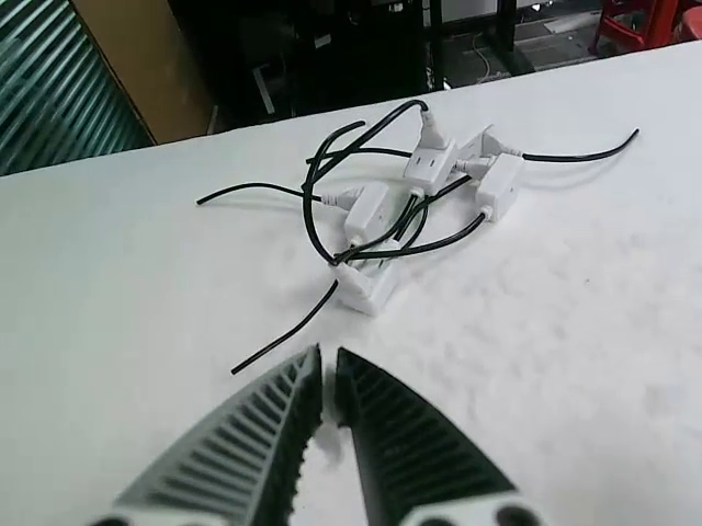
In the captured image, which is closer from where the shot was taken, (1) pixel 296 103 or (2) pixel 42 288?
(2) pixel 42 288

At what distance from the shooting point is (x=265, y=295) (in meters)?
0.366

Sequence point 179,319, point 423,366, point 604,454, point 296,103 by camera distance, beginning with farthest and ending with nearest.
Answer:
point 296,103
point 179,319
point 423,366
point 604,454

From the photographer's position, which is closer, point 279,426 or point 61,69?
point 279,426

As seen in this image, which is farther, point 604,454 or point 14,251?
point 14,251

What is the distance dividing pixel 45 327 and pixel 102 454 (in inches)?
5.39

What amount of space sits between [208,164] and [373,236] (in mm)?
223

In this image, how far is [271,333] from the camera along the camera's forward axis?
340 millimetres

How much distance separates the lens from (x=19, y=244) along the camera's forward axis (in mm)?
468

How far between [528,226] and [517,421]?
157 millimetres

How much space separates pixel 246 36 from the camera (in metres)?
1.749

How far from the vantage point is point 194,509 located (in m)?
0.078

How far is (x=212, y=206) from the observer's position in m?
0.454

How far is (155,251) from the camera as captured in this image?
42.5 cm

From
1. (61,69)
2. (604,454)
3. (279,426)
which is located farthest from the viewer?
(61,69)

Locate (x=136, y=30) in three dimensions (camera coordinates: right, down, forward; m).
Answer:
(-0.486, -0.528, 1.120)

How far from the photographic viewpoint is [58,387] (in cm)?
34.5

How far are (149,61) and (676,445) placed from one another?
1250mm

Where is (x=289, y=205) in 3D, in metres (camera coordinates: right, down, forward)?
(-0.056, -0.052, 0.435)

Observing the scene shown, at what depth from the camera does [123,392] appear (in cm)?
33.2

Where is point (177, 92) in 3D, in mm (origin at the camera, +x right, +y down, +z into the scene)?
(-453, -444, 1287)

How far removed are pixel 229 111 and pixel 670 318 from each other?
1624mm

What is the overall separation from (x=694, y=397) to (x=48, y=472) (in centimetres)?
37.5
